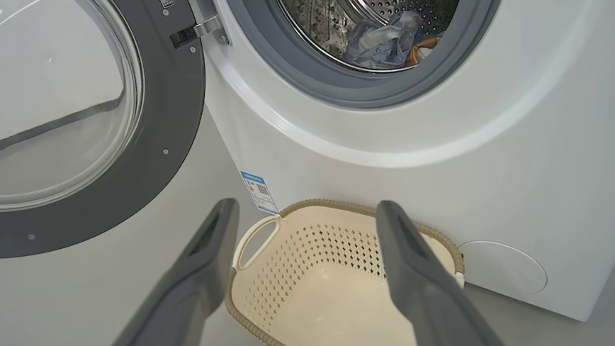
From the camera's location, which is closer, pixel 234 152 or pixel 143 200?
pixel 143 200

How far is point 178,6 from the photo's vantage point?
0.42m

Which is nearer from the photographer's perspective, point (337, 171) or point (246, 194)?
point (337, 171)

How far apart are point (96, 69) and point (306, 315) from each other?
452mm

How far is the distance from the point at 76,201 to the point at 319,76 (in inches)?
13.82

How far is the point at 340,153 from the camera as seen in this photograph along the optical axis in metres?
0.48

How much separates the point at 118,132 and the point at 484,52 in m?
0.42

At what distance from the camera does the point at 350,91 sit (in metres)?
0.42

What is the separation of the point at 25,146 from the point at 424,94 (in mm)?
454

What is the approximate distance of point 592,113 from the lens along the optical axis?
10.59 inches

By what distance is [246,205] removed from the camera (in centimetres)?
78.4

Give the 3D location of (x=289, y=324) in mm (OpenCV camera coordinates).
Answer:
(-28, 233, 545)

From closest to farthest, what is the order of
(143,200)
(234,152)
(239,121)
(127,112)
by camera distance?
(127,112)
(143,200)
(239,121)
(234,152)

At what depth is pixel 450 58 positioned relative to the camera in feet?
1.05

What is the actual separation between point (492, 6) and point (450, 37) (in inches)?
1.58

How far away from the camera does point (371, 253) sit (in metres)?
0.53

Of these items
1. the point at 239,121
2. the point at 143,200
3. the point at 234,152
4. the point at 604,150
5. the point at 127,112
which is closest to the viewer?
the point at 604,150

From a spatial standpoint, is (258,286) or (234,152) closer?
(258,286)

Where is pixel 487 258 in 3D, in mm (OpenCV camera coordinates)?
(221, 105, 436)

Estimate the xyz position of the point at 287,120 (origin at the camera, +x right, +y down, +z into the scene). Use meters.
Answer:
(-0.030, -0.077, 0.512)

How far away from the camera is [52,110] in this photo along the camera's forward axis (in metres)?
0.38

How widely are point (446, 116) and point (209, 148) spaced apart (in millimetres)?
807

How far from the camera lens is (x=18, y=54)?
1.126 ft
